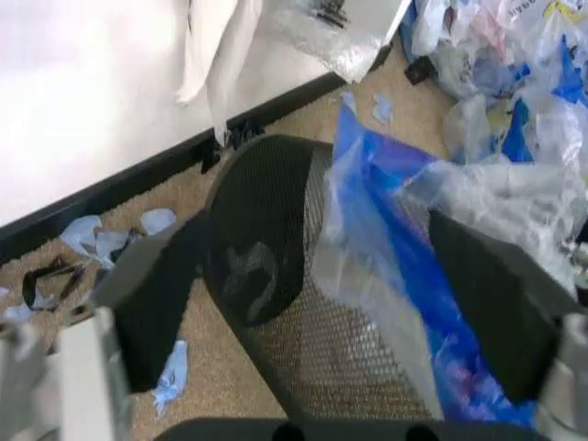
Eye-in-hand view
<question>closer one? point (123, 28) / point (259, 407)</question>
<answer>point (123, 28)</answer>
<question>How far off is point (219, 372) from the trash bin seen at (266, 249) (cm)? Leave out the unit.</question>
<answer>15.9</answer>
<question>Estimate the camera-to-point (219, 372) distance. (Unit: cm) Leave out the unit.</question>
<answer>42.5</answer>
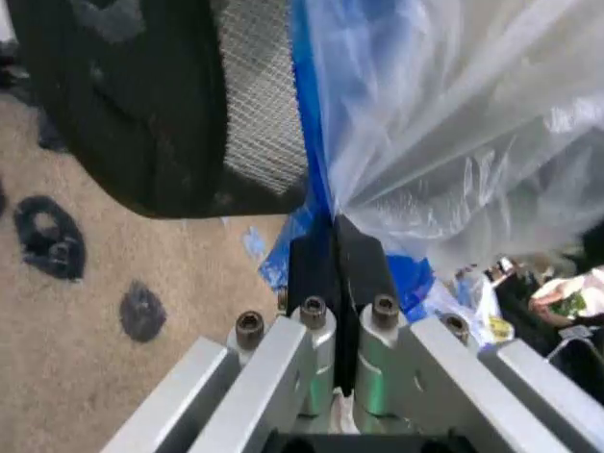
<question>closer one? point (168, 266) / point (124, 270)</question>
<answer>point (124, 270)</answer>
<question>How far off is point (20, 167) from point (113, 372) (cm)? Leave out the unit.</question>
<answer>20.9</answer>
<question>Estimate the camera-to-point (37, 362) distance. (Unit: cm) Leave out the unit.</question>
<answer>30.4</answer>
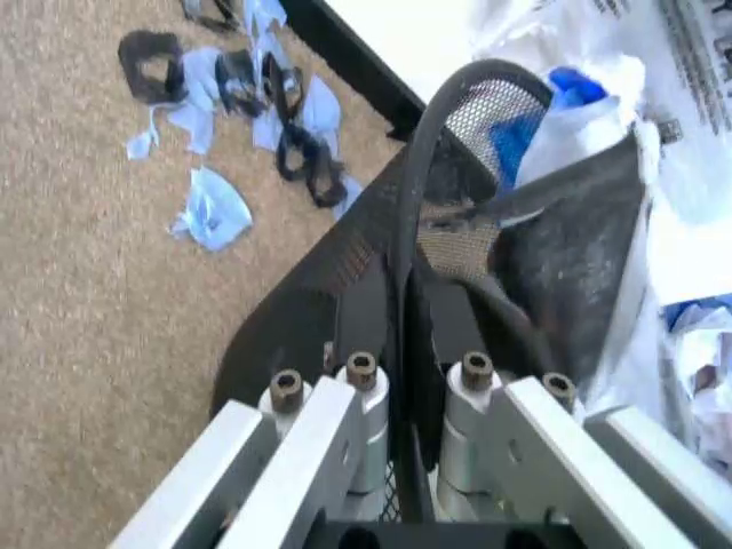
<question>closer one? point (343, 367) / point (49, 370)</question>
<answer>point (343, 367)</answer>
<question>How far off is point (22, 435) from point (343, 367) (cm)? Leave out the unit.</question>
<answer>29.6</answer>
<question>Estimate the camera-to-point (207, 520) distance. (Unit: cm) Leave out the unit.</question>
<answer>6.2</answer>
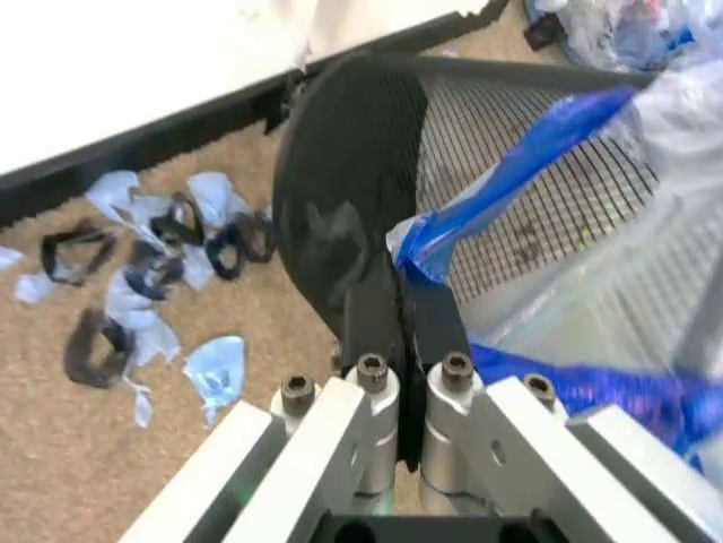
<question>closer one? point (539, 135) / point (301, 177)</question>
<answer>point (539, 135)</answer>
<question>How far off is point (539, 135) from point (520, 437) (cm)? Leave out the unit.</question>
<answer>9.4</answer>
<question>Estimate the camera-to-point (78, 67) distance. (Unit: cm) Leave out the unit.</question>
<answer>30.9</answer>
